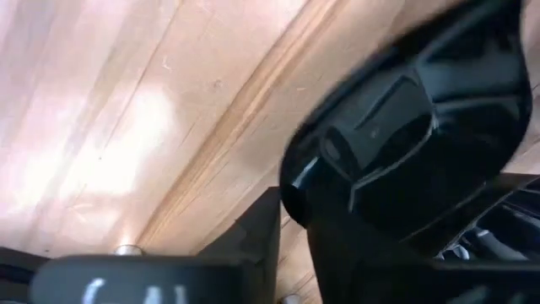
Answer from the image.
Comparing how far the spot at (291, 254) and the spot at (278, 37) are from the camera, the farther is the spot at (291, 254).
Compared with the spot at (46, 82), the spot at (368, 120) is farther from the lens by 28 millimetres.
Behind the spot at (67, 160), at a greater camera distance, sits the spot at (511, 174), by 40 millimetres.
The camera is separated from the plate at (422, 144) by 122 millimetres.
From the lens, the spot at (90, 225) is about 114 millimetres away.
